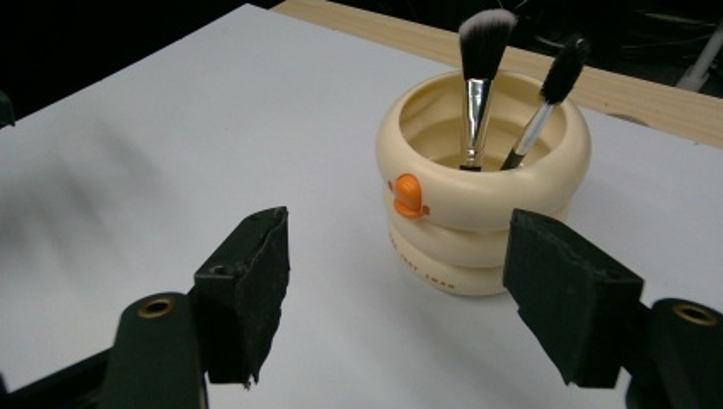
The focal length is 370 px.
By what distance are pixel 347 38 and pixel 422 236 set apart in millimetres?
352

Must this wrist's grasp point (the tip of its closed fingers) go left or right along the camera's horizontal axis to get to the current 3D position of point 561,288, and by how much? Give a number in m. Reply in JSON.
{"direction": "right", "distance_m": 0.033}

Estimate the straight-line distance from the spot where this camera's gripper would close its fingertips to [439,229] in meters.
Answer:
0.072

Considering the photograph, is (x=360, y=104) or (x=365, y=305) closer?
(x=365, y=305)

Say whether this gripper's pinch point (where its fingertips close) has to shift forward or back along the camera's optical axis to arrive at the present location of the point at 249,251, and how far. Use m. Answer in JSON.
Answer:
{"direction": "back", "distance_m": 0.035}

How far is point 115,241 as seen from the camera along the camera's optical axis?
30.1 cm

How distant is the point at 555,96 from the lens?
0.113 metres

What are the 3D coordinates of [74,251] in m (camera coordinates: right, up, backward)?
(-0.235, -0.037, -0.301)

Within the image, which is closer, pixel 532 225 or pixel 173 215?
pixel 532 225

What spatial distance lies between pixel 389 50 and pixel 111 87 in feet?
1.180

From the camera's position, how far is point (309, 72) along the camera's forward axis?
1.371 feet

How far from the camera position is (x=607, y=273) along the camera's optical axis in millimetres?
68

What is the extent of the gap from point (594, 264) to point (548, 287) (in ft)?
0.043

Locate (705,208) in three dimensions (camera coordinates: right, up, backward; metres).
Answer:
(0.219, -0.002, -0.233)

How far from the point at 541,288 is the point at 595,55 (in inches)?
65.02

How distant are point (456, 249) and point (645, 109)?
0.274 m

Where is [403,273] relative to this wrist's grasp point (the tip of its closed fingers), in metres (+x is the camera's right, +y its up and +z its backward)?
(0.019, -0.035, -0.127)

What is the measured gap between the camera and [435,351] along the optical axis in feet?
0.672

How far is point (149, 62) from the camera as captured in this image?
0.506m

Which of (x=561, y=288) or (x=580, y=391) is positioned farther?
(x=580, y=391)

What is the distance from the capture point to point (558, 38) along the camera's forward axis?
1.501 metres

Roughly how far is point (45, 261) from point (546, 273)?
370 mm

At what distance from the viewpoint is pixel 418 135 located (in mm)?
227

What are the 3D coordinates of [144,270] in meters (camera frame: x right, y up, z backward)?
(-0.162, -0.048, -0.277)

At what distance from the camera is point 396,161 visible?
0.173 meters

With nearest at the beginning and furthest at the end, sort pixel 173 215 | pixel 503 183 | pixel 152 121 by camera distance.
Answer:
pixel 503 183
pixel 173 215
pixel 152 121

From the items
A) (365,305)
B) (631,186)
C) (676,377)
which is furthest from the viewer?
(631,186)
